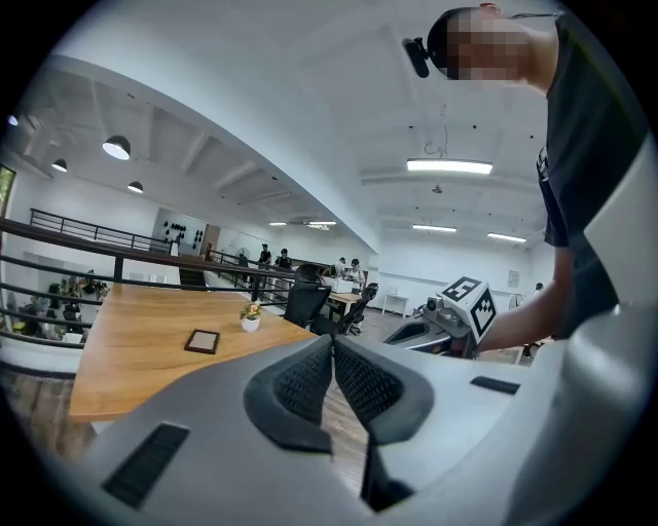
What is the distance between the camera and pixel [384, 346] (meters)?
From where the picture was taken, pixel [384, 346] is about 0.09 metres away.
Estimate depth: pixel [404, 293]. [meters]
From the look of it, pixel [404, 293] is 5.07 metres from the camera.
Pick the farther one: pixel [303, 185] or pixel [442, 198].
Out of pixel [303, 185] and pixel [442, 198], the one further from the camera is pixel [442, 198].
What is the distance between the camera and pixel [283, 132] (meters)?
The camera is separated from pixel [283, 132] by 1.51 metres.
